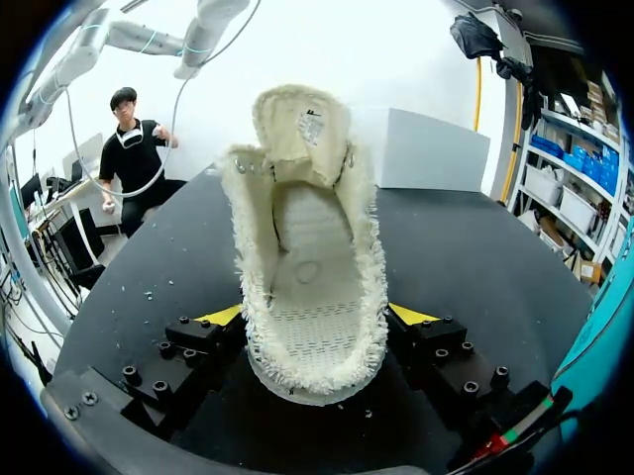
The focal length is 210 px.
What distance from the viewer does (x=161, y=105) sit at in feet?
3.46

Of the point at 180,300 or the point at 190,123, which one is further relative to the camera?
the point at 190,123

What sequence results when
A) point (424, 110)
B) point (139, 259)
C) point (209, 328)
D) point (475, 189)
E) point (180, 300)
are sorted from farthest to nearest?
1. point (424, 110)
2. point (475, 189)
3. point (139, 259)
4. point (180, 300)
5. point (209, 328)

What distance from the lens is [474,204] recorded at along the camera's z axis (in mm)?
319

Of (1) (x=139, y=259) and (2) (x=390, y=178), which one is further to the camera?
(2) (x=390, y=178)

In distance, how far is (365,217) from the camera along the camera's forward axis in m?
0.11

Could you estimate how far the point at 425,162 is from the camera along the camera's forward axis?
1.089 feet

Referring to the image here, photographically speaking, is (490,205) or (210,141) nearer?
(490,205)

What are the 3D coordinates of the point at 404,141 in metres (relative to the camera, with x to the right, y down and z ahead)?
(0.146, -0.159, 0.306)

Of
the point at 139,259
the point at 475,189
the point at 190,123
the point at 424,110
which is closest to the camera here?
the point at 139,259

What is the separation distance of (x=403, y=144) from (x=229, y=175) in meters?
0.30

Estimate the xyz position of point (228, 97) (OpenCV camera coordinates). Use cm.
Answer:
(-64.9, -99.9, 117.6)

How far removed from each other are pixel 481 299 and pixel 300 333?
15.7 centimetres

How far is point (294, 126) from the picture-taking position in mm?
158

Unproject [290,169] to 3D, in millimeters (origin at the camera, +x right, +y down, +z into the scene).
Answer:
(-24, -58, 179)

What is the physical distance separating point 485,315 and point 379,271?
12.3 centimetres

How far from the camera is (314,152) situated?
0.17 metres

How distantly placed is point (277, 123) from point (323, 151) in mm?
46

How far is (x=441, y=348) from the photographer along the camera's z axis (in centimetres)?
6.3

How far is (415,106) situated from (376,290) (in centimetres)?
180.9

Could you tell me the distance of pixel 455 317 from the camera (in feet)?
0.41

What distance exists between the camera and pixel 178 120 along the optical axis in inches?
46.38

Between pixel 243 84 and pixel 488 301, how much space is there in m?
1.67
